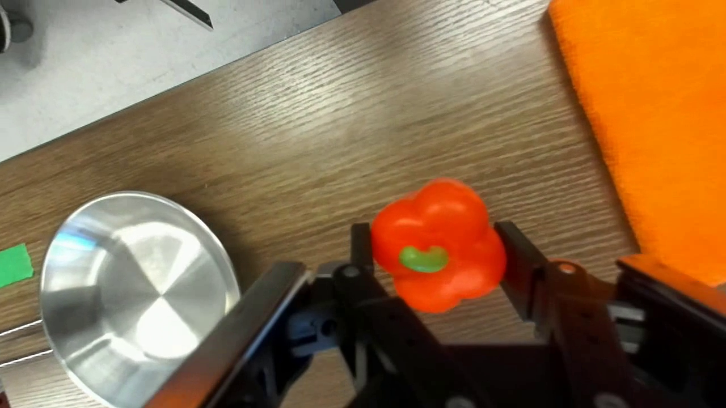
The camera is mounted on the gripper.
Looking at this photo, what's the depth of the surface at (x=594, y=86), in centimetres? Roughly is fine. Don't use digits.
twenty-three centimetres
Find the pepper and give the pixel.
(x=451, y=217)
The surface at (x=671, y=72) is how far from the camera, in centimetres? Roughly is fine. Don't use digits.
twenty-two centimetres
